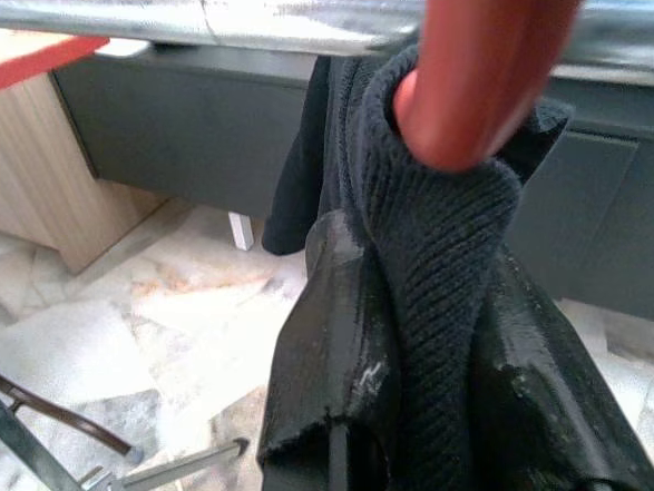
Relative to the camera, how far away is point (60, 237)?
1122mm

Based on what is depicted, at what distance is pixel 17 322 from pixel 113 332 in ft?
0.789

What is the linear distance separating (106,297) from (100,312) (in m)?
0.046

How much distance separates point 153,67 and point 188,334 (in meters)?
0.578

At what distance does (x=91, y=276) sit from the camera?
46.64 inches

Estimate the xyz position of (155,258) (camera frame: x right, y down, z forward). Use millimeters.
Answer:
(-472, 37, 1231)

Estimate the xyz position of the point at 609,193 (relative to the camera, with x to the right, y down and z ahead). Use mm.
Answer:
(423, -78, 654)

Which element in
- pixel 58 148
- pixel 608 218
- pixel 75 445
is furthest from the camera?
pixel 58 148

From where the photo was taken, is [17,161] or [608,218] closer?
[608,218]

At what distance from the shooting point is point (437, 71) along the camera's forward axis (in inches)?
2.69

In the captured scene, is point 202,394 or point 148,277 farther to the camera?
point 148,277

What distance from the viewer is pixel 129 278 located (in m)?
1.176

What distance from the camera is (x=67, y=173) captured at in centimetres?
108.4

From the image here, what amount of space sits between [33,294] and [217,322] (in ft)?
1.624

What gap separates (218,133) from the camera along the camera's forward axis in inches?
34.75

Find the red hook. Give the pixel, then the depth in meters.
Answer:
(480, 74), 0.065 meters

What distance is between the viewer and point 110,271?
3.942 ft

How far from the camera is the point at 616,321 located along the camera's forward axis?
1015 millimetres
